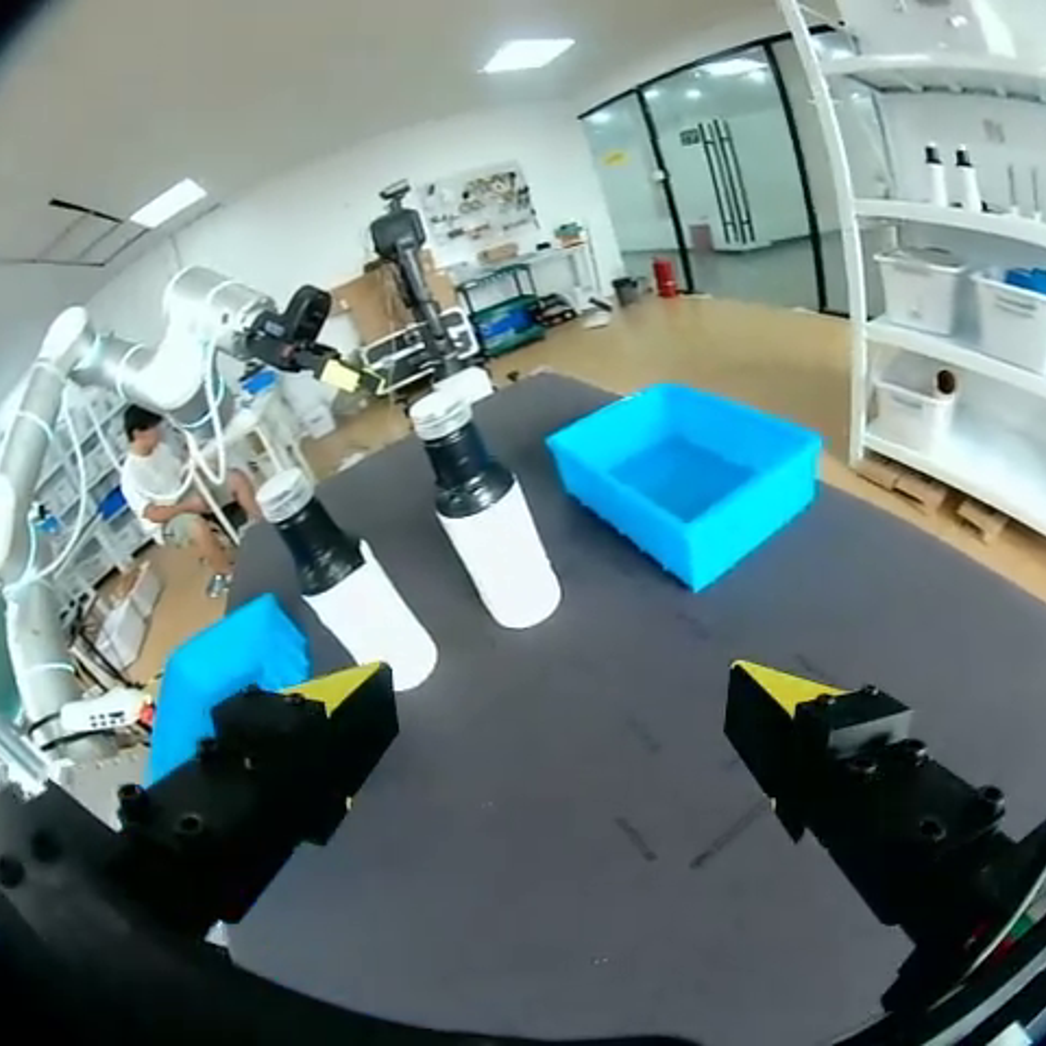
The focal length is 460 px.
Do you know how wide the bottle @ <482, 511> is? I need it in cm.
6.1 cm
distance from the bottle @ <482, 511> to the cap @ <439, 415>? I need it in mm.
72 mm
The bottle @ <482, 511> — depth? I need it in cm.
30.8 cm
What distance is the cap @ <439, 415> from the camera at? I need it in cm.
27.7 cm
